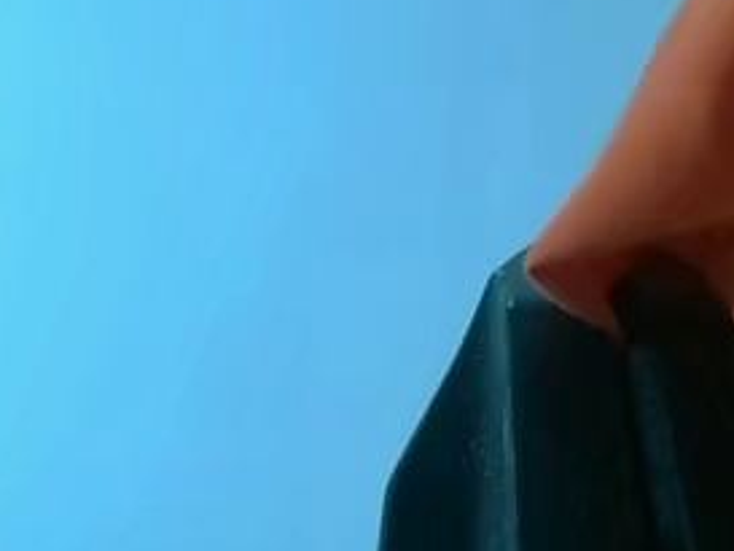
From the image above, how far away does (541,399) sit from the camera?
2.81 inches

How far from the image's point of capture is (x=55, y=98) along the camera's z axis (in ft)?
1.427

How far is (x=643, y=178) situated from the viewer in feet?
0.257

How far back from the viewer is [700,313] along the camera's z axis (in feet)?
0.246

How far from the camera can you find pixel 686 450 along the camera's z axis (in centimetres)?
6.7

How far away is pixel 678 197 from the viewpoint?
0.078 metres

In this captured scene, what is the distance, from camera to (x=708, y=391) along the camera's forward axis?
0.070 m

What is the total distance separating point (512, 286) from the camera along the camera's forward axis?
80 millimetres

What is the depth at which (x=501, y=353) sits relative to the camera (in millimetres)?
75

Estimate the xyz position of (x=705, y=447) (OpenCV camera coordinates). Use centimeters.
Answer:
(2.2, 1.1, 6.7)
